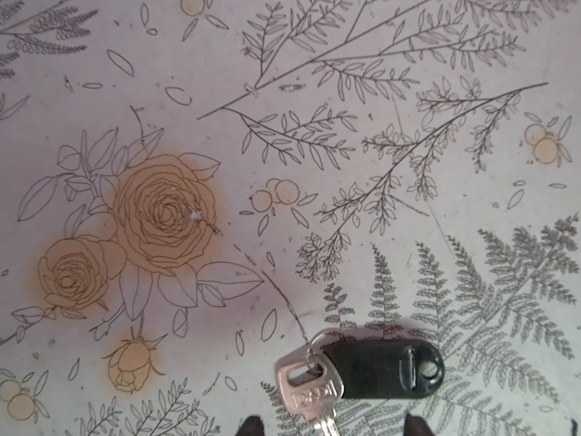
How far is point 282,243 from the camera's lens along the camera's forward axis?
14.8cm

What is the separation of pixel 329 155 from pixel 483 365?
10.1 centimetres

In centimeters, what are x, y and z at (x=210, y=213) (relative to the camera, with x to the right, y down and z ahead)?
(-3.1, -0.1, 15.1)

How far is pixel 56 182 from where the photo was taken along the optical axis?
6.17 inches

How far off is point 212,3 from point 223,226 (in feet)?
0.268

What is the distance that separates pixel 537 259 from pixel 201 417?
147mm

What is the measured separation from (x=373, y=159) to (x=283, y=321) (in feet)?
0.229

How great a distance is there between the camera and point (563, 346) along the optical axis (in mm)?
137

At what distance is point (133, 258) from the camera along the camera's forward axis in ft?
0.504

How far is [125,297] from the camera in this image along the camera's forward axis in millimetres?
154

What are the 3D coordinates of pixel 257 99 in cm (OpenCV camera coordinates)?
(-1.2, -4.3, 14.9)

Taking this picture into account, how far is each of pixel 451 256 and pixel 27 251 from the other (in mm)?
166

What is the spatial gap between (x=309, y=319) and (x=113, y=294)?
7.7 cm

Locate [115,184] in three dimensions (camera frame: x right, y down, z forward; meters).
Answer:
(-0.067, -0.012, 0.154)

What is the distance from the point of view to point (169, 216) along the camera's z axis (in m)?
0.152

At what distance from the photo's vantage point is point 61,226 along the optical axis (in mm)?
156

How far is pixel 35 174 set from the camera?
15.7cm

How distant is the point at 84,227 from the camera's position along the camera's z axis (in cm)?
15.6
